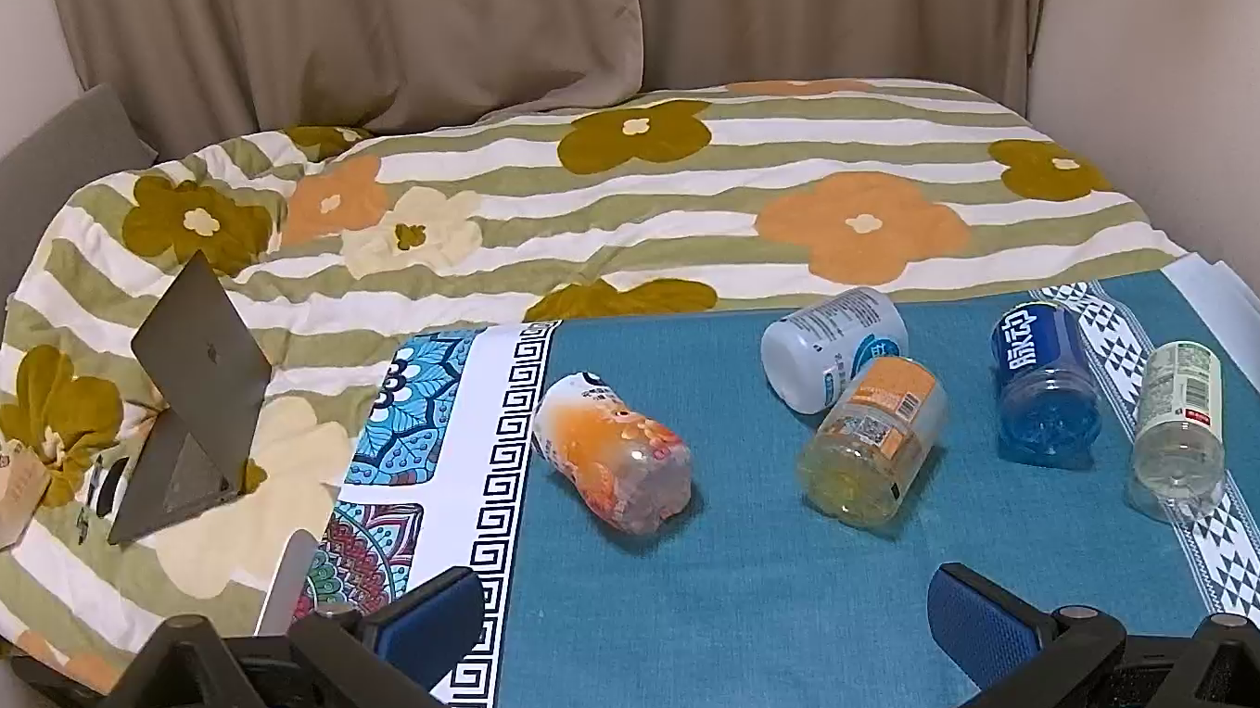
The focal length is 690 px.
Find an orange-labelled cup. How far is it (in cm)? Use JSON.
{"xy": [873, 448], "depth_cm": 33.8}
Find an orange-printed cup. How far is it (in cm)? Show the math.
Location: (618, 453)
Edges: (541, 400), (683, 511)
Size in the image = sqrt((683 - 541)^2 + (511 - 400)^2) = 180 px
True size ≈ 9.9 cm
Depth = focal length * true size / size in the image = 690 * 9.9 / 180 = 38.0 cm
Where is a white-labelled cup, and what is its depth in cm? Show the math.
Location: (832, 347)
Edges: (770, 388), (891, 301)
Size in the image = sqrt((891 - 770)^2 + (388 - 301)^2) = 149 px
True size ≈ 9.3 cm
Depth = focal length * true size / size in the image = 690 * 9.3 / 149 = 43.1 cm
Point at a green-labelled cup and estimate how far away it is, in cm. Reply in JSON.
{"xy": [1179, 425], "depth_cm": 33.2}
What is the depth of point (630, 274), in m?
0.880
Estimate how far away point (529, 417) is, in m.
0.449
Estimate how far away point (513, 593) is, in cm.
35.7
